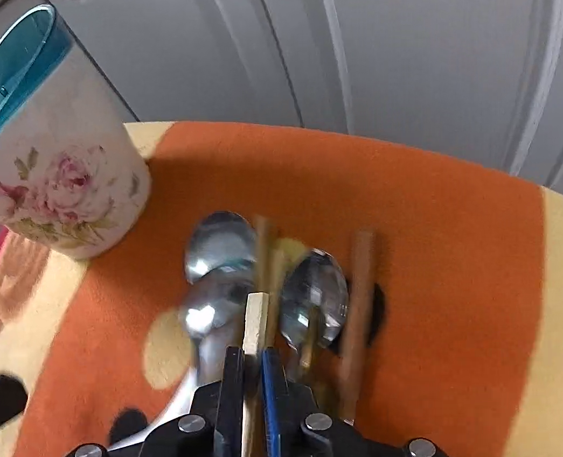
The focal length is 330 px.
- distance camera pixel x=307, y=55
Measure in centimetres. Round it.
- 45 centimetres.
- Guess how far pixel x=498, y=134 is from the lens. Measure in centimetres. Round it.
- 40 centimetres.
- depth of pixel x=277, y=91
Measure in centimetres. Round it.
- 54 centimetres.
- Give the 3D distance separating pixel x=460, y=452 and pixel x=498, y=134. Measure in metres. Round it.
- 0.46 metres.
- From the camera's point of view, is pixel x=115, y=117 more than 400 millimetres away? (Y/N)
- N.
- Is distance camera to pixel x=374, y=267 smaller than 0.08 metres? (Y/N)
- N.
